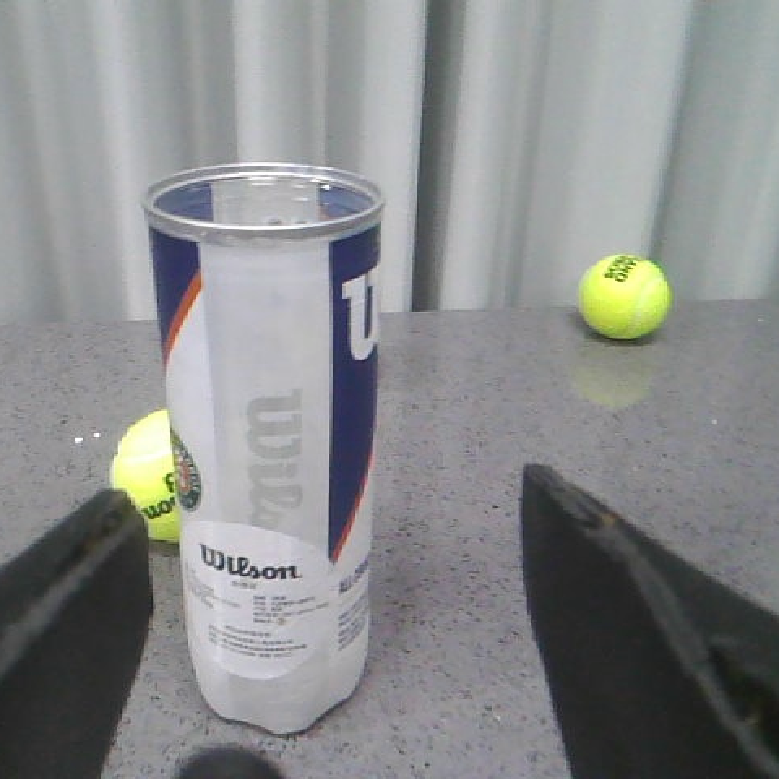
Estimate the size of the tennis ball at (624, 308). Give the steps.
Physical size ≈ 6.5 cm
Endpoints: (624, 255), (624, 338)
Size in the image = 338 - 255 = 83 px
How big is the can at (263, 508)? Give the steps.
Physical size ≈ 21.4 cm
Endpoints: (263, 164), (263, 727)
Size in the image = 727 - 164 = 563 px
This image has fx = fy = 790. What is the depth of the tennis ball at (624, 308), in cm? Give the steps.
Depth = focal length × physical size / size in the image = 790 × 6.5 / 83 = 61.9 cm
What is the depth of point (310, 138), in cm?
63.8
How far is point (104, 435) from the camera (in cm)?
50.5
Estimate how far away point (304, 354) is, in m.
0.240
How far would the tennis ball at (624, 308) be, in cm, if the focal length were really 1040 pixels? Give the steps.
Depth = focal length × physical size / size in the image = 1040 × 6.5 / 83 = 81.4 cm
